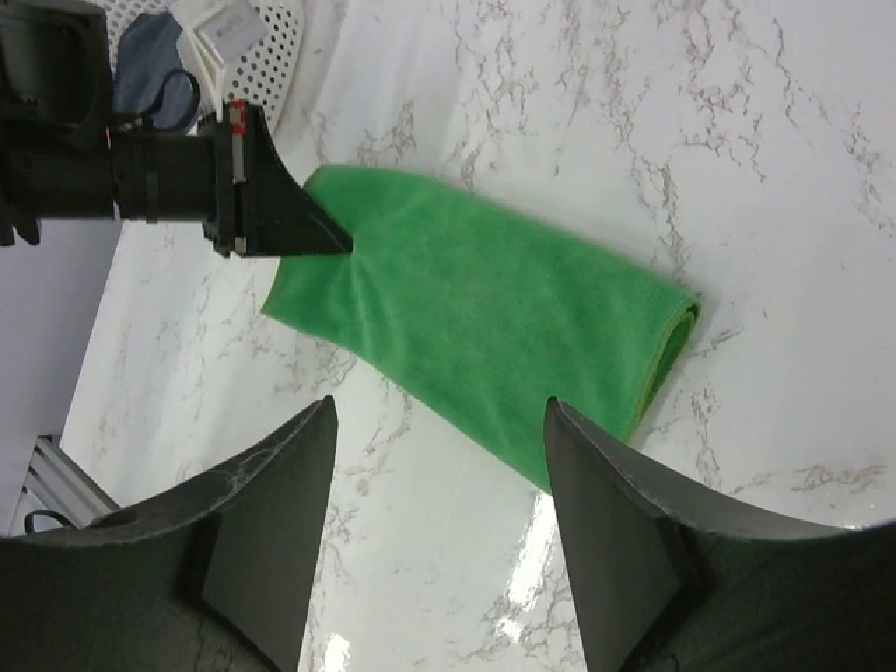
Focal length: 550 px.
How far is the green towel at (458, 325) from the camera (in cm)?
38.2
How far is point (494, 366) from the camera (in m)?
0.37
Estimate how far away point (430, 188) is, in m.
0.41
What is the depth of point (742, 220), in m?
0.31
